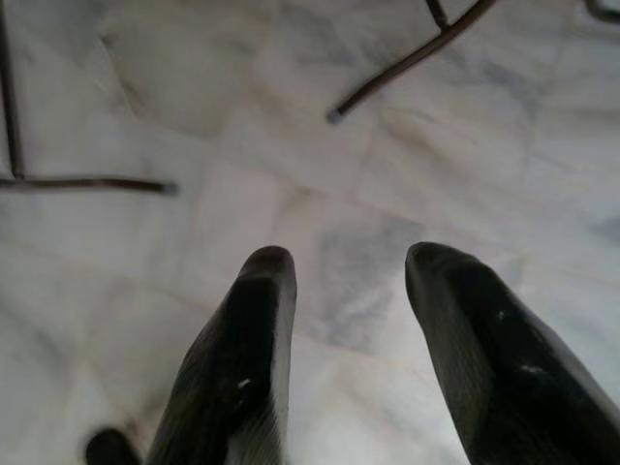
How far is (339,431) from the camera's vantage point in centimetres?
63.2

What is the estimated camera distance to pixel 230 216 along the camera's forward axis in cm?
77.8

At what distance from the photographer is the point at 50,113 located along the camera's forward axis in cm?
80.5

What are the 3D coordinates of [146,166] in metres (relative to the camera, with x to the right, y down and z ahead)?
(-0.334, -0.124, 0.798)

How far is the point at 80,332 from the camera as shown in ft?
2.237

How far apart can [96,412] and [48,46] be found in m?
0.733

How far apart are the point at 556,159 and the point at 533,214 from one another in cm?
14.6

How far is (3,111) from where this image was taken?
797mm

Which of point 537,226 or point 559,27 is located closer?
point 537,226

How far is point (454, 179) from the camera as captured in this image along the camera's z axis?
2.631 ft

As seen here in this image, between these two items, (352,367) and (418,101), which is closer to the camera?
(352,367)

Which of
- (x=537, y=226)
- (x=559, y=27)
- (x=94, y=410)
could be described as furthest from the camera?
(x=559, y=27)

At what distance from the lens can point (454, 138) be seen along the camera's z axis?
2.727ft

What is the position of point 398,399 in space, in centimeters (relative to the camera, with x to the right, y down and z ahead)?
(14.7, 28.8, 65.2)

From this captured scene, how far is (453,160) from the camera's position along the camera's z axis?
816 millimetres

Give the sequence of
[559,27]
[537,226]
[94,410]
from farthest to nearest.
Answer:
[559,27] > [537,226] > [94,410]

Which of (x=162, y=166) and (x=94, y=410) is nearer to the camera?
(x=94, y=410)

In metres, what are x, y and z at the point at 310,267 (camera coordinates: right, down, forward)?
(0.000, 0.074, 0.708)

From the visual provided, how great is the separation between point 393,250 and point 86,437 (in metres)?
0.591

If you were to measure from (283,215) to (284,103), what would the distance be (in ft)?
0.805

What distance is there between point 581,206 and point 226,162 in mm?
745

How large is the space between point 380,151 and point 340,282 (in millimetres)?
296

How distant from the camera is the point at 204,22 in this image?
842 mm
